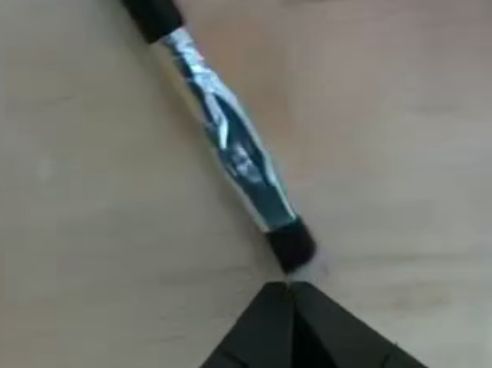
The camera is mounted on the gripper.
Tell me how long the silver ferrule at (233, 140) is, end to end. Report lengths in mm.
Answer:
~41 millimeters
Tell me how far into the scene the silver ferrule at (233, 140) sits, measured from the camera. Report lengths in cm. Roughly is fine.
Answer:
~10 centimeters
